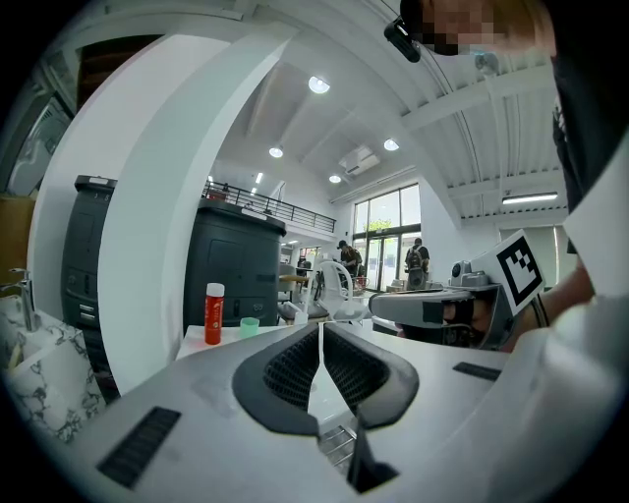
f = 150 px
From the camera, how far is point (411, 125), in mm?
1169 mm
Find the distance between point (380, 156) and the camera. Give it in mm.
4938 mm
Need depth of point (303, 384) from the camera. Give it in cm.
8.1 cm
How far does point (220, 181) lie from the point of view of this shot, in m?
5.177 m
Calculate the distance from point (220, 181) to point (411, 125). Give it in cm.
658.5 cm
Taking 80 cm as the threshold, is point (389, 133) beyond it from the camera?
Yes
